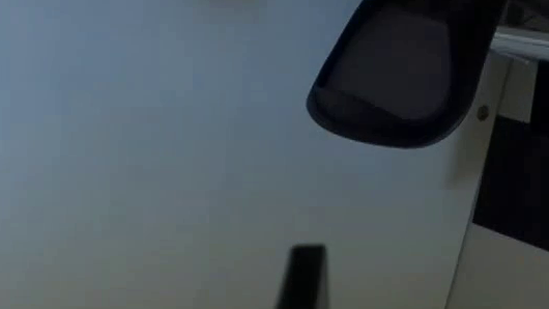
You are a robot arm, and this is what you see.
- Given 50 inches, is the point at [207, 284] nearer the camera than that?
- No
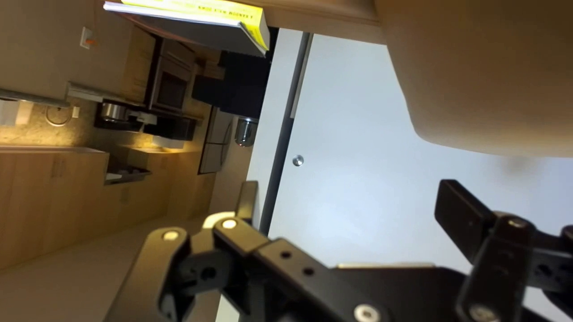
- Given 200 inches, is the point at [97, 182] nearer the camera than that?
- Yes
